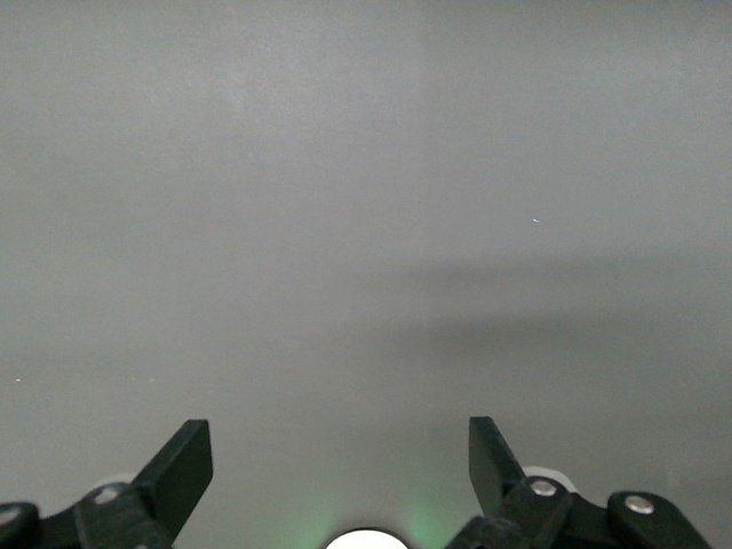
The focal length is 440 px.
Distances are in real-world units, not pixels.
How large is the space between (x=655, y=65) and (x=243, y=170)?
492mm

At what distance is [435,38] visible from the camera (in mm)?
494

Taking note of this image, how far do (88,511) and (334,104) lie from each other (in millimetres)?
486

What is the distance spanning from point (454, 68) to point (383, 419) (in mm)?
460

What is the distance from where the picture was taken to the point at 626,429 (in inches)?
24.50

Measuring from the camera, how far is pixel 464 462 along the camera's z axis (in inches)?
25.18

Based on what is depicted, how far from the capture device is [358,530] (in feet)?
2.211

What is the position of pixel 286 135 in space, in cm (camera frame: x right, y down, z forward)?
(-9.8, -17.0, 52.3)

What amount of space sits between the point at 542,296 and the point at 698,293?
20.2cm

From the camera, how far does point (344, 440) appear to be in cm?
63.2

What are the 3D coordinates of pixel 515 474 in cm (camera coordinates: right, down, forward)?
(3.8, 5.1, 11.6)

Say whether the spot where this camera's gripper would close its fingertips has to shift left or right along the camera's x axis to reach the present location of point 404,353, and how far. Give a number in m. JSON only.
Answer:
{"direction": "right", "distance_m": 0.057}

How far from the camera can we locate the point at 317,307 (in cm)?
57.9

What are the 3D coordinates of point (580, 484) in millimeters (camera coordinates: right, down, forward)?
(310, 302, 647)

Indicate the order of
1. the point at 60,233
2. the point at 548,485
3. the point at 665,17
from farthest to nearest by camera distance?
the point at 60,233, the point at 665,17, the point at 548,485

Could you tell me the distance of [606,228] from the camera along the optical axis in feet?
1.799

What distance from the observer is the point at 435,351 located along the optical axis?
594 mm

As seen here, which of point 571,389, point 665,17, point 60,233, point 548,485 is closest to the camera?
point 548,485

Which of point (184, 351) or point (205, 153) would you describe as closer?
point (205, 153)

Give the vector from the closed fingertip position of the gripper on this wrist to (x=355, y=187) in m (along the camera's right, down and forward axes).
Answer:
(-0.007, -0.174, 0.374)

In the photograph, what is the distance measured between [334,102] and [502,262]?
11.13 inches

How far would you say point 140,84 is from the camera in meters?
0.509

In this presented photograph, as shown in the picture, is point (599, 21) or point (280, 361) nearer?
point (599, 21)

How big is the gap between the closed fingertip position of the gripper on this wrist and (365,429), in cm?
48.7

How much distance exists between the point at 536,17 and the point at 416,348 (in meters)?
0.415

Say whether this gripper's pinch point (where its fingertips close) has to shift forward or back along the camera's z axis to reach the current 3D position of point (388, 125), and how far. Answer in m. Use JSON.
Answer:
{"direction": "forward", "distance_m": 0.354}

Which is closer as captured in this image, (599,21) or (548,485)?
(548,485)
